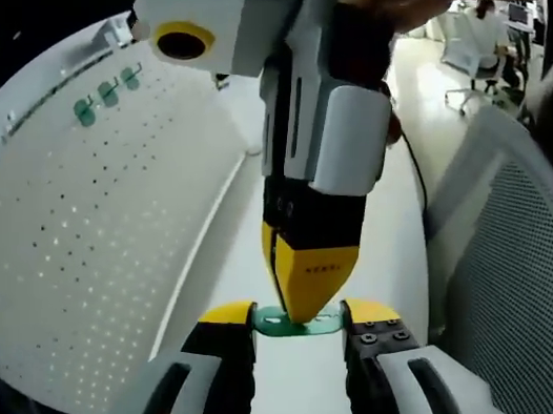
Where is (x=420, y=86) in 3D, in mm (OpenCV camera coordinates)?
(1611, -1366, 1882)

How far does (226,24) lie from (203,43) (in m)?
0.016

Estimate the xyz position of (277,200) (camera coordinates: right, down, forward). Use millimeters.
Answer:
(0, -3, 96)

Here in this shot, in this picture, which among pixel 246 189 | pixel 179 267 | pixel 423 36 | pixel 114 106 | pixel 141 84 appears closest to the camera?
pixel 114 106

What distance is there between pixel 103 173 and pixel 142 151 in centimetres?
8.0

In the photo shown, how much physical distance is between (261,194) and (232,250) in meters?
0.125

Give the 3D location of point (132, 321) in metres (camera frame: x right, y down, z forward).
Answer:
(-0.229, 0.180, 0.265)

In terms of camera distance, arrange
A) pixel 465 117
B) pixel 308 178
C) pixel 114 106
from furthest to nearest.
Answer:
pixel 465 117 → pixel 114 106 → pixel 308 178

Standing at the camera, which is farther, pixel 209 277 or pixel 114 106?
pixel 209 277

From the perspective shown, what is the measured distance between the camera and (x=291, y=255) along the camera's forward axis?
0.230 ft

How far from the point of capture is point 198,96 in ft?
1.356

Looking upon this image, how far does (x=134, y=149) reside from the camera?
29.2 centimetres

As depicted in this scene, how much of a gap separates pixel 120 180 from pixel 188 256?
0.189 metres

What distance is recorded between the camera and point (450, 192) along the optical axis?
0.711ft

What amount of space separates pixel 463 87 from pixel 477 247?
2.590m

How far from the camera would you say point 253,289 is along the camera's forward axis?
1.003ft

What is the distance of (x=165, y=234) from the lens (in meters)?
0.348

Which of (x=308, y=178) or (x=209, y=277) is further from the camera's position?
(x=209, y=277)

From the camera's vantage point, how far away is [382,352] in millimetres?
59

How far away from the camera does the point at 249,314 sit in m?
0.096

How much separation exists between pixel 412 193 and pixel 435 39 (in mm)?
5238

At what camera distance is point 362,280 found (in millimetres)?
251

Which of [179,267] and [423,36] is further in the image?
[423,36]
